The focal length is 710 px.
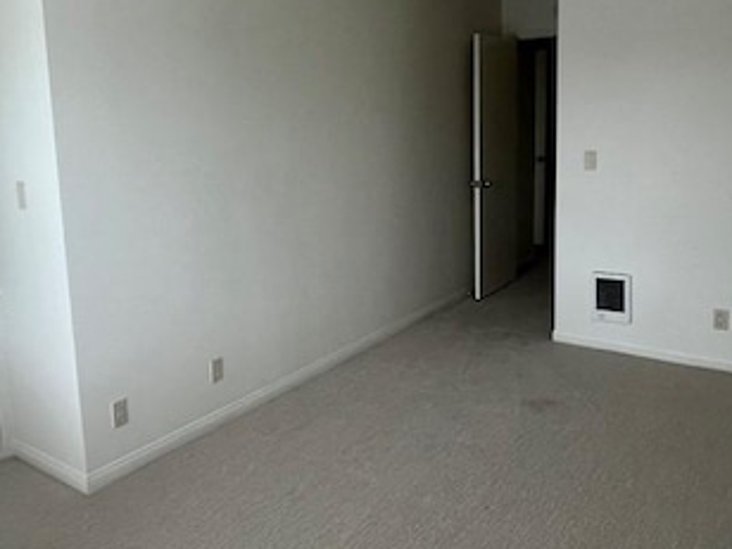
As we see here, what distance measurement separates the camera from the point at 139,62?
2.84 metres

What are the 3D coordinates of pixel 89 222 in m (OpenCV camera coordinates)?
(-1.12, -0.21, 2.74)

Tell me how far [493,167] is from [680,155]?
4.68 feet

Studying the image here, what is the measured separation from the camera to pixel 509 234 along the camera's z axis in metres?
5.82

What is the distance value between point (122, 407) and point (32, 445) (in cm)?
51

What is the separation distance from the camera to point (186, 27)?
302cm

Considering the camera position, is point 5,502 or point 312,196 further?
point 312,196

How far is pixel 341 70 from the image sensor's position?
400cm

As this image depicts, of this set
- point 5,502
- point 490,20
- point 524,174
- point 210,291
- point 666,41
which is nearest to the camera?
point 5,502

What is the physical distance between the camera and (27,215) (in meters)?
2.78

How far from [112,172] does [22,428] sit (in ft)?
4.18

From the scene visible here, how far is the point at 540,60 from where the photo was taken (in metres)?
6.67

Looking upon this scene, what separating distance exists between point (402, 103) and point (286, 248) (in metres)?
1.43

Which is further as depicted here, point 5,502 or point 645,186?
point 645,186

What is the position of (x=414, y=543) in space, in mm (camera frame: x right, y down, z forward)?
(155, 926, 2581)

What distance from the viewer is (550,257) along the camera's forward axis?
6722mm

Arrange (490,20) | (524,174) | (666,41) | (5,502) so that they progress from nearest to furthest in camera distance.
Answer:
(5,502)
(666,41)
(490,20)
(524,174)

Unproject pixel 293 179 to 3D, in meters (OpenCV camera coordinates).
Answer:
(-0.40, -0.52, 3.75)

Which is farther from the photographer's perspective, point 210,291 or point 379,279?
point 379,279

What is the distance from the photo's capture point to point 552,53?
6.64 m

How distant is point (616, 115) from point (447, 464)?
229cm

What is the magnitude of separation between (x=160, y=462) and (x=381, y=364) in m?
1.51

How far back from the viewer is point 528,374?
4.06 m
